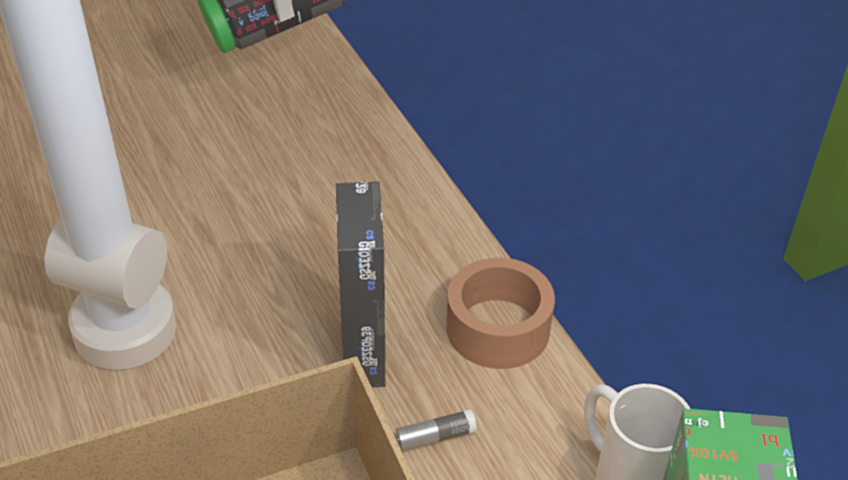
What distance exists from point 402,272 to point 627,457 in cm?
35.8

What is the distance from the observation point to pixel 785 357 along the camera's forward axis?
6.765 ft

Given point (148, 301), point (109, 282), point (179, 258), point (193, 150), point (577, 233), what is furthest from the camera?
point (577, 233)

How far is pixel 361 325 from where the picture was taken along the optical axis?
101.4cm

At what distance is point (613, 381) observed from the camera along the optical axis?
6.615 feet

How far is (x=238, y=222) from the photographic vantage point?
1.234 meters

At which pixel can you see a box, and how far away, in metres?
[362,276], 0.971 metres

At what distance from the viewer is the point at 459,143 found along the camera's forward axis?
247.7 cm

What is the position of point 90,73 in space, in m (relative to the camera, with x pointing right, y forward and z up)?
(-0.258, 0.893, 0.129)

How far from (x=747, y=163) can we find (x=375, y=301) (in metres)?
1.638

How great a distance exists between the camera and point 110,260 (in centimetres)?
100.5

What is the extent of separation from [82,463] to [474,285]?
41.4 centimetres

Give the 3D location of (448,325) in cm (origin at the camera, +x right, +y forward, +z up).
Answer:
(2.4, 111.1, -8.2)

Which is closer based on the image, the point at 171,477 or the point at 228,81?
the point at 171,477

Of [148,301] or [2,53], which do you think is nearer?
[148,301]

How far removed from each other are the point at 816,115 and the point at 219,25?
1756 mm

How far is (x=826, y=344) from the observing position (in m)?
2.086

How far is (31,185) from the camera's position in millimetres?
1271
